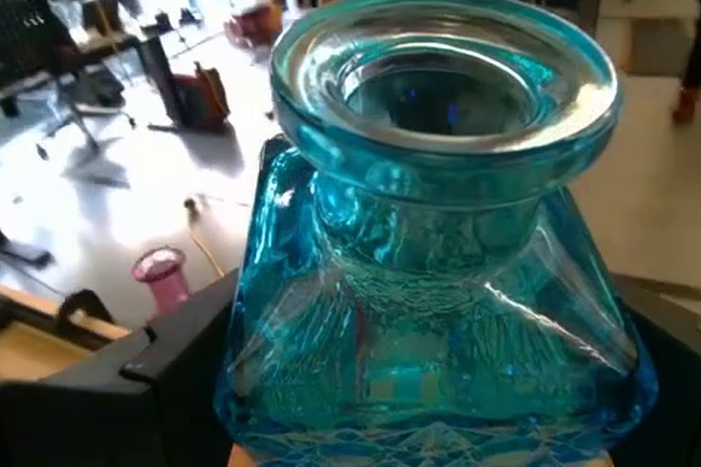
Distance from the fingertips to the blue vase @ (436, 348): 38 mm.
